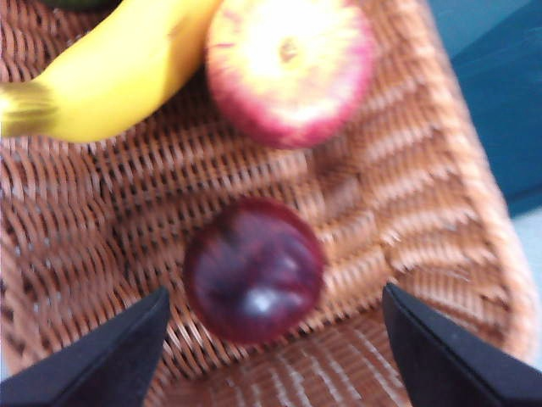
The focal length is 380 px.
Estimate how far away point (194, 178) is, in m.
0.199
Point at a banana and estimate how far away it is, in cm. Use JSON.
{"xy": [111, 76], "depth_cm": 14.6}
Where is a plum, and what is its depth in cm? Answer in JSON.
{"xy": [255, 270], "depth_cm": 13.7}
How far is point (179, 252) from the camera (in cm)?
19.5
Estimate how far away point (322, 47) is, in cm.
14.1
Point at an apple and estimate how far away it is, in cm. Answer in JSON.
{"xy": [290, 69], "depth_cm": 14.3}
